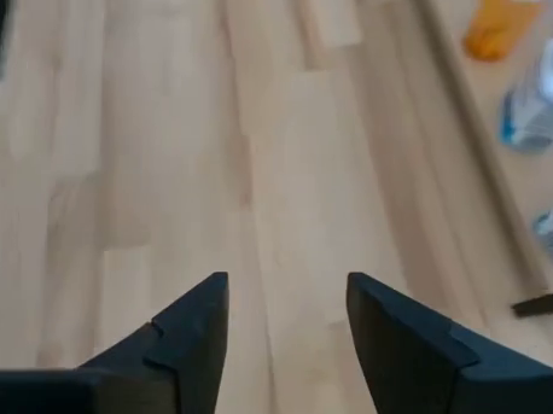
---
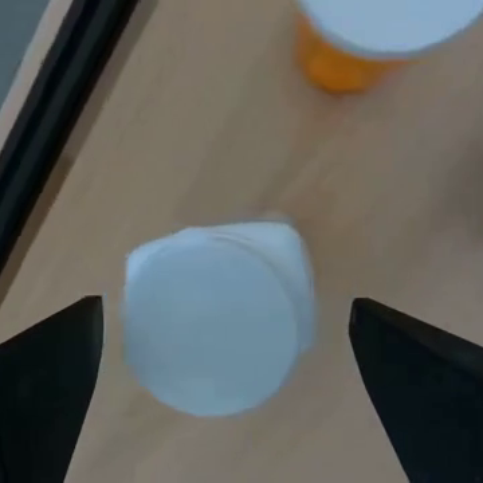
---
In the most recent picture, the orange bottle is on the right.
